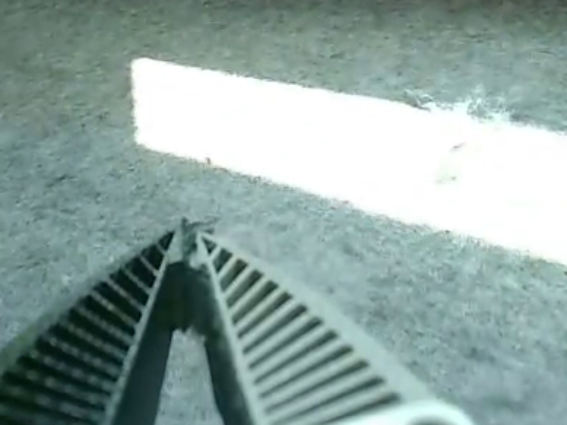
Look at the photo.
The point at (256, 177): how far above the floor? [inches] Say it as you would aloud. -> zero inches
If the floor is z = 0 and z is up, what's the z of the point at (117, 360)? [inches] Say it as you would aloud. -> five inches
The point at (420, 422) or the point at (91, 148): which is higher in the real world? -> the point at (420, 422)
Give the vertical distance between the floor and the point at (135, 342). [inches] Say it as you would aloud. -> four inches
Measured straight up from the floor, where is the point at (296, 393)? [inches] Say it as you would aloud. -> five inches
